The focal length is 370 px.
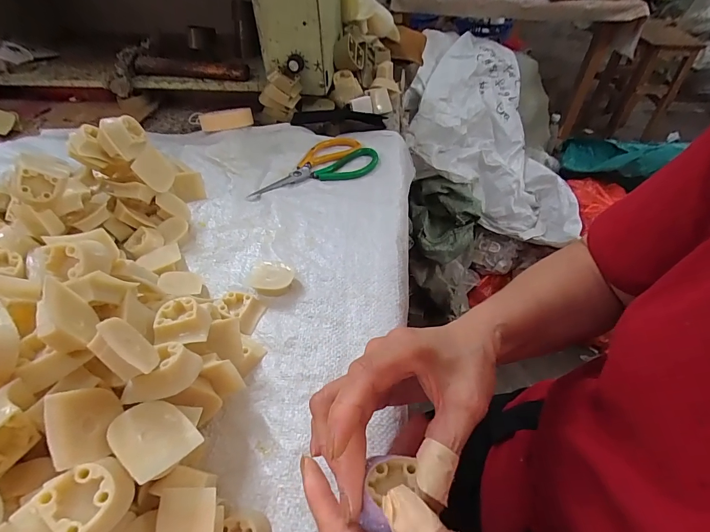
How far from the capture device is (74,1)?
0.818 metres

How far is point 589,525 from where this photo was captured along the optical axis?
0.221m

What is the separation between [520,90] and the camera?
128.3cm

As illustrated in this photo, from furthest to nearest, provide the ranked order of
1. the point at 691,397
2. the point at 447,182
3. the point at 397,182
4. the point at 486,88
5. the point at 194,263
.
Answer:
the point at 486,88
the point at 447,182
the point at 397,182
the point at 194,263
the point at 691,397

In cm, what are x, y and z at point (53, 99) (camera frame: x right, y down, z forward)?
(-58.8, -32.5, 72.5)

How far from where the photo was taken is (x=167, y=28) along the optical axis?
878 millimetres

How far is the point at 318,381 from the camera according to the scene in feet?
1.038

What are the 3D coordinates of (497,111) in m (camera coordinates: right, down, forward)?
(0.459, -0.498, 1.196)

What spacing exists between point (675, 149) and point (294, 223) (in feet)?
4.321

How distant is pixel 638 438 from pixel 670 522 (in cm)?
3.9

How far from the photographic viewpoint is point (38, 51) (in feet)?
2.402

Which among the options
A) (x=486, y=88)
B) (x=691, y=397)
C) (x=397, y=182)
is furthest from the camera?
(x=486, y=88)

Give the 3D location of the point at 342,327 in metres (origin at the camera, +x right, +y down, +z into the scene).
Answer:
(-0.012, 0.059, 0.356)

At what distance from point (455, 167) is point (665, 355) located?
0.867 metres

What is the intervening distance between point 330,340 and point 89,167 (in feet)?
1.052

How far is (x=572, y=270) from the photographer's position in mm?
313

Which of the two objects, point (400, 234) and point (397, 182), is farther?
point (397, 182)

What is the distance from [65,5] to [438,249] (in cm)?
104.7

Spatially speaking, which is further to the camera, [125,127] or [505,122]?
[505,122]

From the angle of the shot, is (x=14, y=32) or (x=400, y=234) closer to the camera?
(x=400, y=234)

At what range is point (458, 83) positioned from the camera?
1.129 metres

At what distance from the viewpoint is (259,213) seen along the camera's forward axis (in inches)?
18.75

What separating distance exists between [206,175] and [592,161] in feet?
3.959
